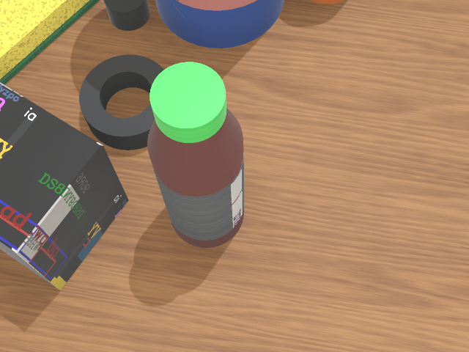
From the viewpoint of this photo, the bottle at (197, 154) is 0.27 m away.
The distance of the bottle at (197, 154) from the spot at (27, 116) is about 0.10 m.
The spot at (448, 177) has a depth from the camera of 0.39 m.
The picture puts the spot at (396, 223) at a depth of 0.38 m.
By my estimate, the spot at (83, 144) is 0.32 m from the camera.
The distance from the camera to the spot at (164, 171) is 0.29 m.
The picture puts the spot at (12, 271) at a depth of 0.37 m.
